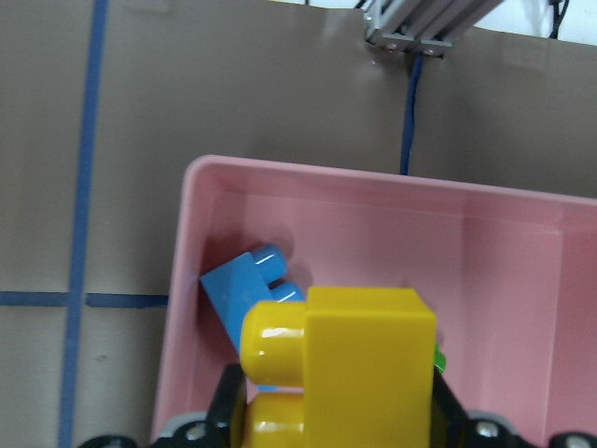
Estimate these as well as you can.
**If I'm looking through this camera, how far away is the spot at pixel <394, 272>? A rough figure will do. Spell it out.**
three hundred fifty millimetres

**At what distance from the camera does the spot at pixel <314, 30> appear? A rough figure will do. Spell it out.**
three hundred forty-two millimetres

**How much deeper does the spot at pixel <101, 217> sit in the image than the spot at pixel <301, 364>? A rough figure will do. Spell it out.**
one hundred eighty-eight millimetres

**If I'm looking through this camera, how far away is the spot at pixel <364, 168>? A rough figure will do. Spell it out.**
three hundred forty-eight millimetres

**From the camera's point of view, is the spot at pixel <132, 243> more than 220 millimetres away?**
yes

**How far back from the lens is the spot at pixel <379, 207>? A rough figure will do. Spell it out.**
three hundred forty-eight millimetres

